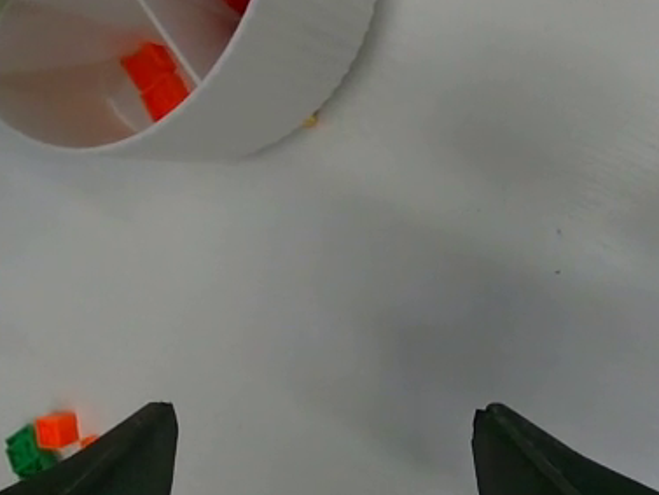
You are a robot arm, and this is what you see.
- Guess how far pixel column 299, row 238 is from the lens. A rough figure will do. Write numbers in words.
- Thirty centimetres
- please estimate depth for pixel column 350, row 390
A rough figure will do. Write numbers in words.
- Twenty-nine centimetres
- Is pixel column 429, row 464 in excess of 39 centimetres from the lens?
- No
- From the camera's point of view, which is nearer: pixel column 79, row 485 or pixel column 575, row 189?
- Pixel column 79, row 485
